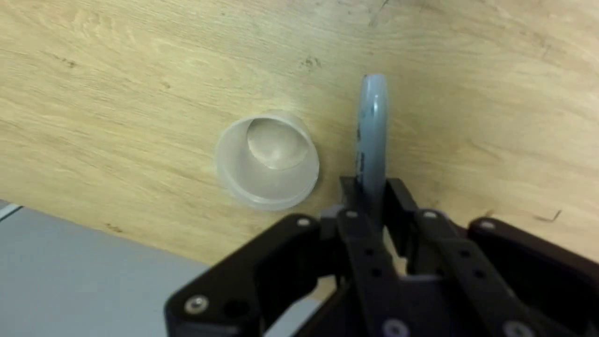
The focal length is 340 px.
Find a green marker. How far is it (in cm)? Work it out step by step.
Position in the image: (372, 135)
Edge pixels: (369, 202), (375, 74)
Size in the image = sqrt((375 - 369)^2 + (202 - 74)^2) = 128 px
Physical size: about 5.9 cm
Depth = focal length * physical size / size in the image = 340 * 5.9 / 128 = 15.7 cm
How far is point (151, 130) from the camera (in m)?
0.467
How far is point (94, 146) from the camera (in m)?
0.489
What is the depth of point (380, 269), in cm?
9.0
